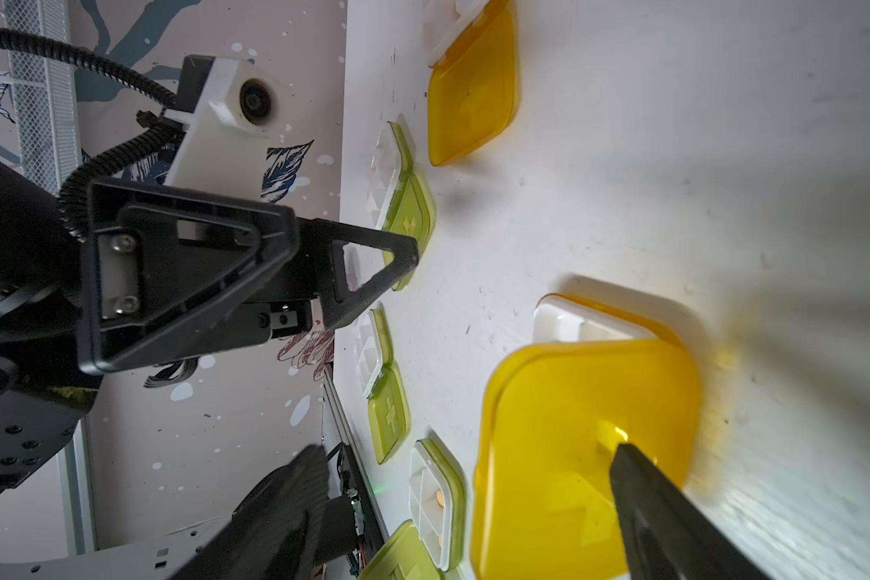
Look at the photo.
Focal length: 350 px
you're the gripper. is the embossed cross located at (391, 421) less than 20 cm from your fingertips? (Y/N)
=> N
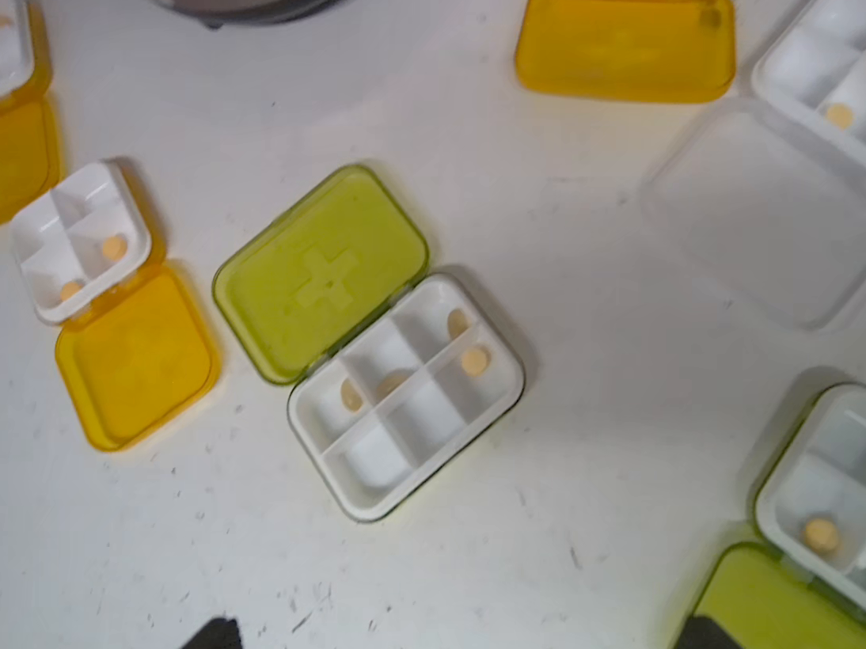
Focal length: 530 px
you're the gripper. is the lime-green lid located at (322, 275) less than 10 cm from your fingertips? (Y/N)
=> N
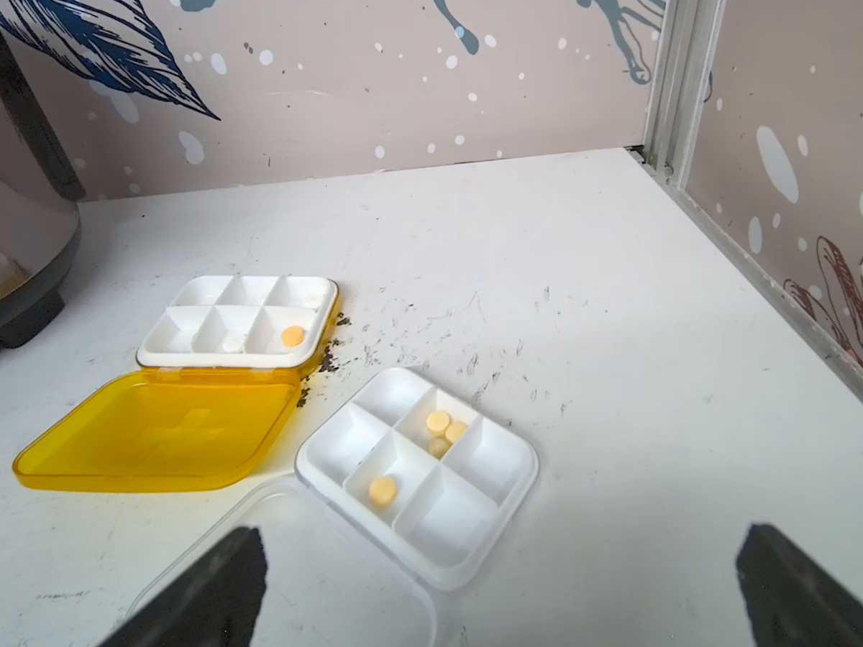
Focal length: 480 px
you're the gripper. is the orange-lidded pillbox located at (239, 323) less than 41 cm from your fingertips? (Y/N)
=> Y
